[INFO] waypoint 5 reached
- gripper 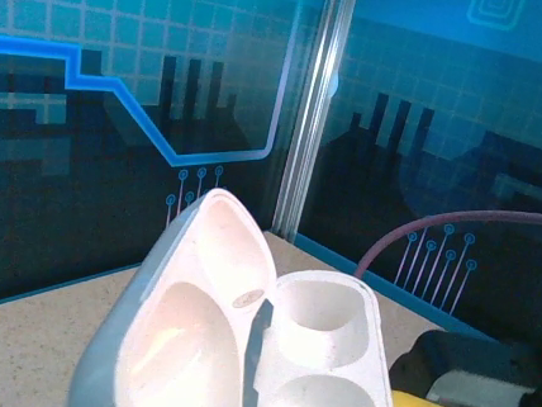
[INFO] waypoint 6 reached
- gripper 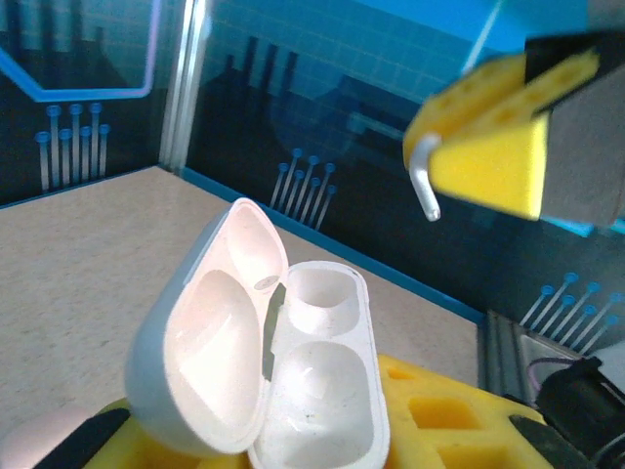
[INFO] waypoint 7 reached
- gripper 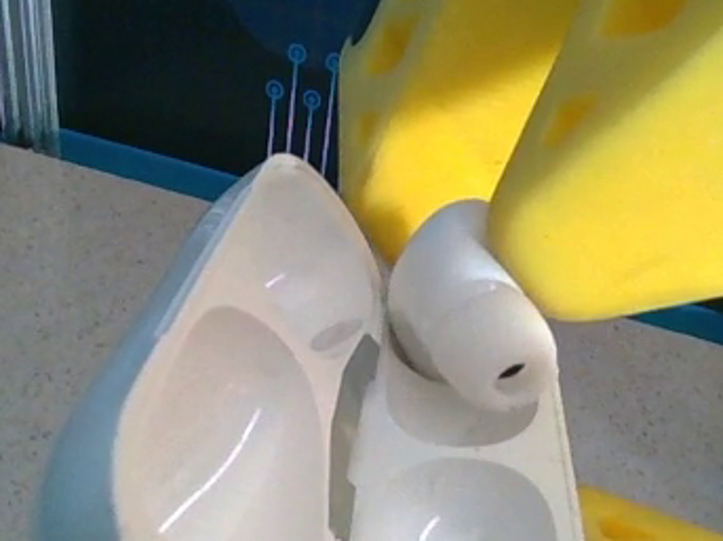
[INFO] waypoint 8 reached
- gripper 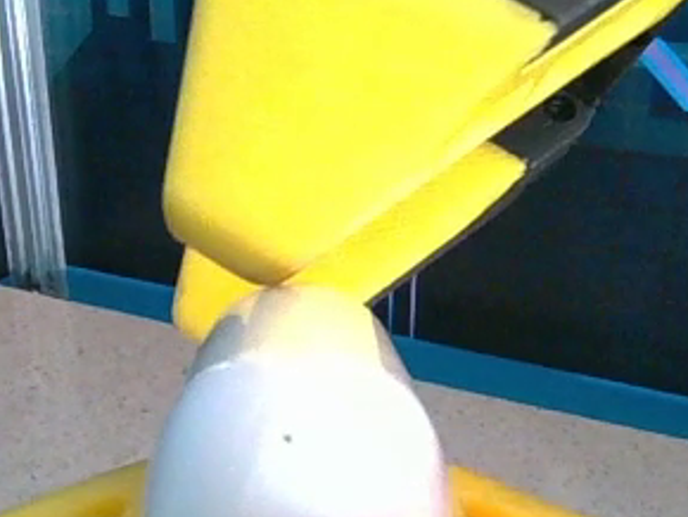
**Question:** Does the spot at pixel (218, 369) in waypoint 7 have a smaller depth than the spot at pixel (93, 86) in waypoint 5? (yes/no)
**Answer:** yes

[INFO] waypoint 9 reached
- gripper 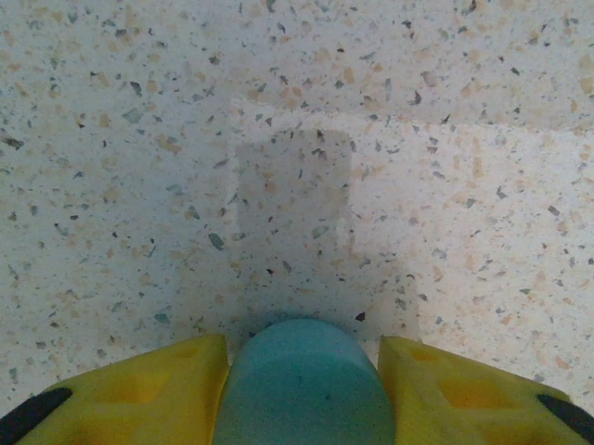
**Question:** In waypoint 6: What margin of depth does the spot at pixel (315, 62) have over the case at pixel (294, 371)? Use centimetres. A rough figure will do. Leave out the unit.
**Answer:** 61

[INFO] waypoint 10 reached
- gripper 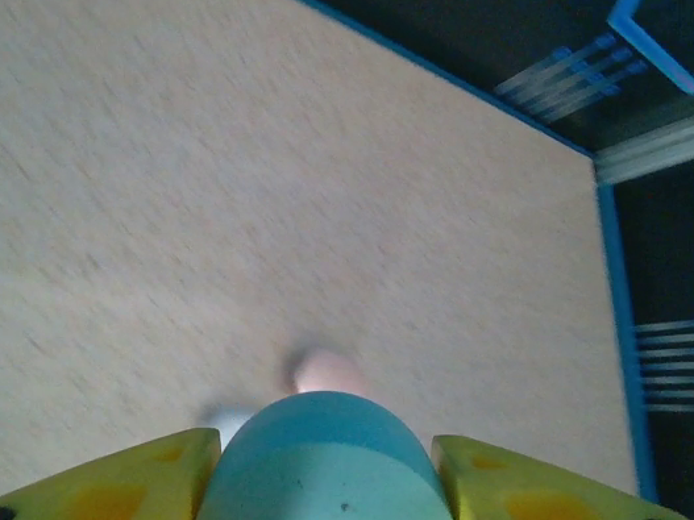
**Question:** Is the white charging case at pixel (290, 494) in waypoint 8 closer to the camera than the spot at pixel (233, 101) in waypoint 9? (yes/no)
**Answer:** yes

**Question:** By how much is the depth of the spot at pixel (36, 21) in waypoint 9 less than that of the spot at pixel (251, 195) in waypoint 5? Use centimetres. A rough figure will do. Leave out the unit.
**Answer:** 82

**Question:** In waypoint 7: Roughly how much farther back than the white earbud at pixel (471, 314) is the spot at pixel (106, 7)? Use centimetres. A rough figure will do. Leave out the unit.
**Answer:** 69

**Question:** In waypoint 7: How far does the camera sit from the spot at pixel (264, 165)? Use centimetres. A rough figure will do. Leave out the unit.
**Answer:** 8

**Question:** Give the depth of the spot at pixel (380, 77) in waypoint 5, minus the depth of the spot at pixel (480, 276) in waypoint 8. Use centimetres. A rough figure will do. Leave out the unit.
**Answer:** 13

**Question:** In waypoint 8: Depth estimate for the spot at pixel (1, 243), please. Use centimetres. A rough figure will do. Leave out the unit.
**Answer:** 83

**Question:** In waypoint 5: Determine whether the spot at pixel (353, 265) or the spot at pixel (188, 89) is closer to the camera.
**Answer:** spot at pixel (188, 89)

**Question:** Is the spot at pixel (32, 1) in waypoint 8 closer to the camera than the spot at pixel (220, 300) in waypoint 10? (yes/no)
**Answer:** no

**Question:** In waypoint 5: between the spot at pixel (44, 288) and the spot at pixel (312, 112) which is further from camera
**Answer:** spot at pixel (312, 112)

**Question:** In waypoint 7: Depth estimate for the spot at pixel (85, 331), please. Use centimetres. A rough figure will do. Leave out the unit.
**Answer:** 58

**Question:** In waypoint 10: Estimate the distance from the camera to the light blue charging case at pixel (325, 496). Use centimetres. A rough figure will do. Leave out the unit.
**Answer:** 7

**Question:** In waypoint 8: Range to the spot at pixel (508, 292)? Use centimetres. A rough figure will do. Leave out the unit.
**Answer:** 70

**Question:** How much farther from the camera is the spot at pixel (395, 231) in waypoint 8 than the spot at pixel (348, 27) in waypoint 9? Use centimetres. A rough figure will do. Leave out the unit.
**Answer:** 6

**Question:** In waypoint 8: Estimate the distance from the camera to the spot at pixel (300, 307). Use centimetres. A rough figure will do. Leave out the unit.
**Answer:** 9

